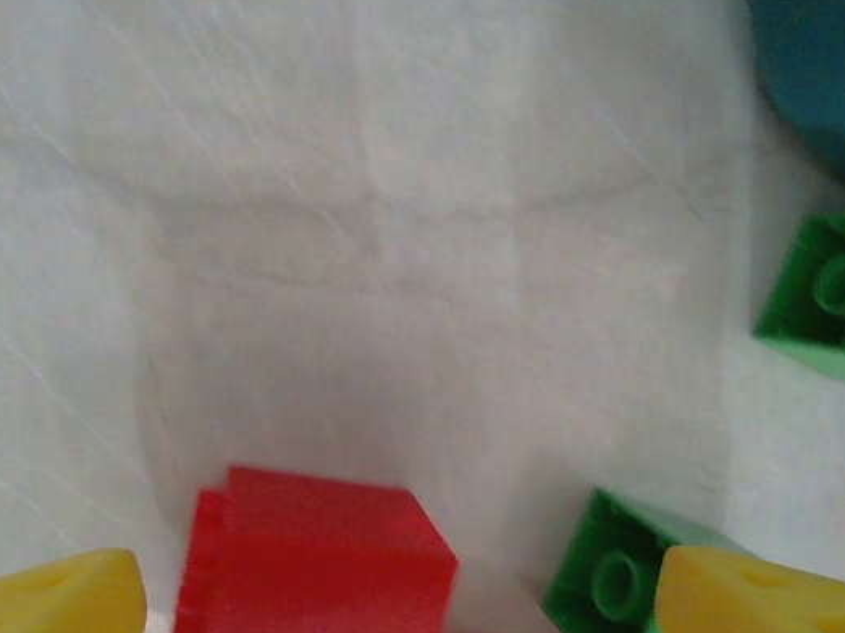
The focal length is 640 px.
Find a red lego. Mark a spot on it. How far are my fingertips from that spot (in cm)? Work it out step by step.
Where the fingertips would meet: at (399, 582), depth ≈ 9.3 cm
Red lego: at (315, 595), depth ≈ 9.9 cm
Ahead = object depth − fingertip depth = 9.9 − 9.3 = 0.6 cm
Right of the fingertips ≈ -1.3 cm
Down from the fingertips ≈ 0.4 cm
Total distance = √(ahead² + right² + down²) = √(0.6² + (-1.3)² + 0.4²) = 1.5 cm
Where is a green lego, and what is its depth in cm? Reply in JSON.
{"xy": [844, 307], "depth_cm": 13.2}
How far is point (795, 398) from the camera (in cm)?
15.4
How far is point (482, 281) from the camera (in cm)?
13.1
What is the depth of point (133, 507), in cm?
12.1
